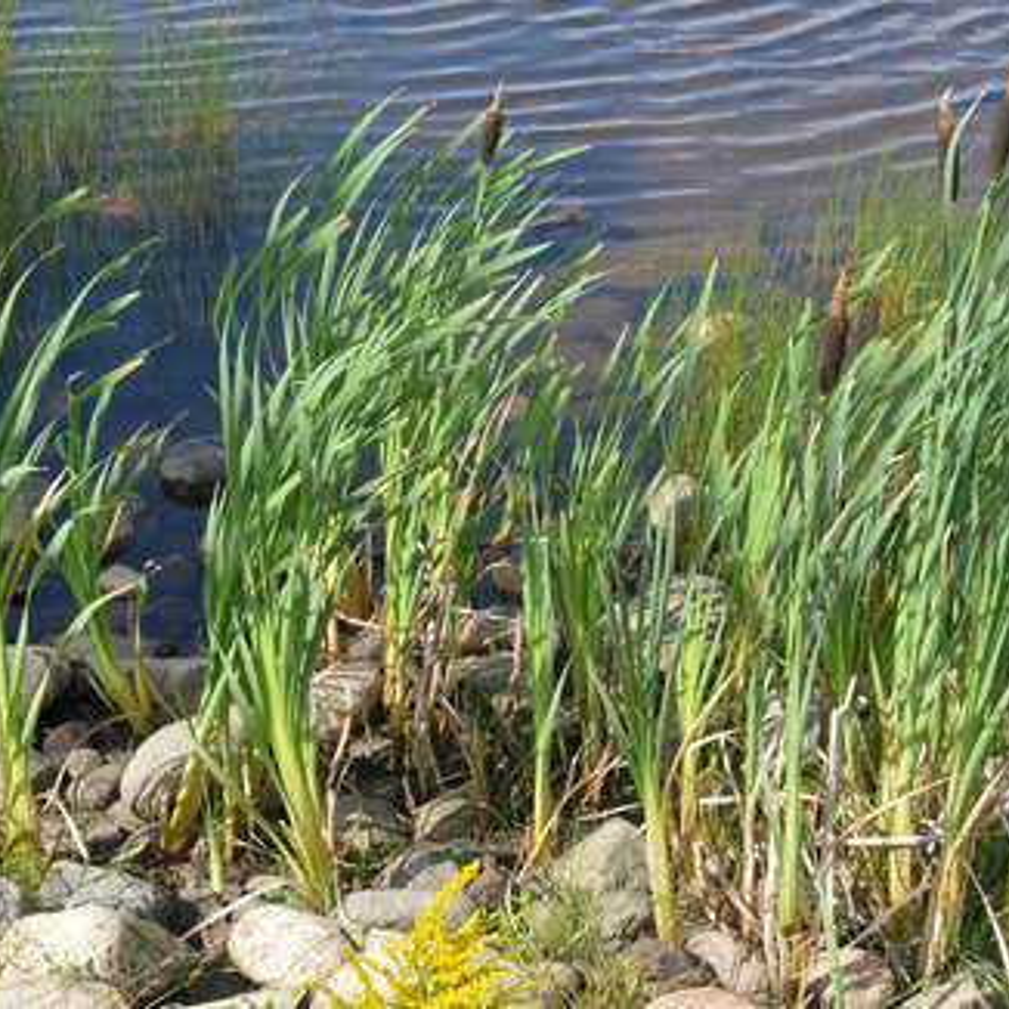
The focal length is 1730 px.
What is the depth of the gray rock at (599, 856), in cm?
272.5
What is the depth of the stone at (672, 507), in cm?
416.8
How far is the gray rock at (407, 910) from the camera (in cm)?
257.4
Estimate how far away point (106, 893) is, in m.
2.646
